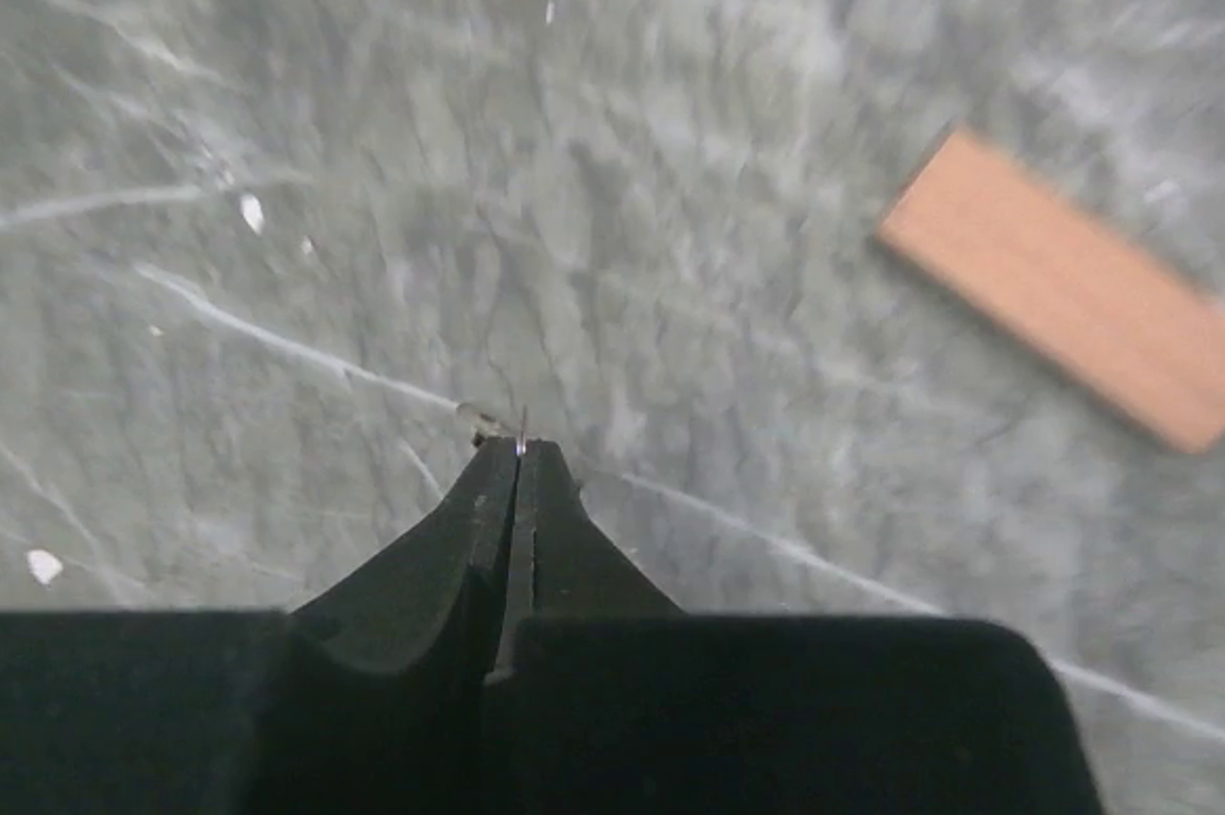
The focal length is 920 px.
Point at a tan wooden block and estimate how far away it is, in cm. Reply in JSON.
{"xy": [1097, 305], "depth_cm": 17.3}
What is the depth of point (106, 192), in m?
0.22
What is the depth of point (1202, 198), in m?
0.18
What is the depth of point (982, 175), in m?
0.17
